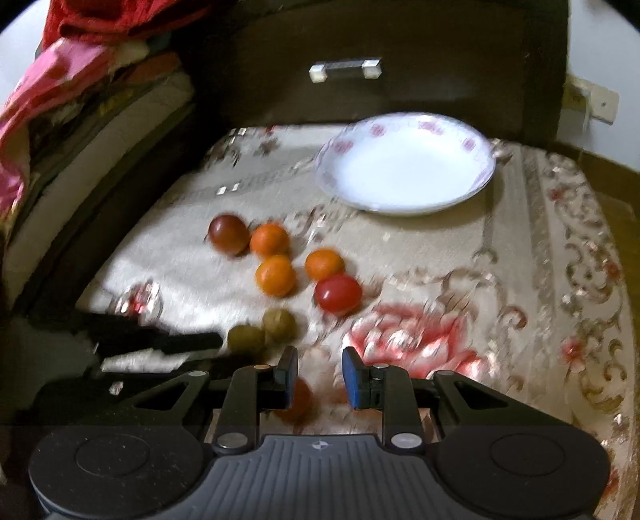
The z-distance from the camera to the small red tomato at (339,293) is 0.200 m.
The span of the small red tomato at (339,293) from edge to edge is 0.032 m.
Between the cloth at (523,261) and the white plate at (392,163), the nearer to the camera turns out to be the cloth.
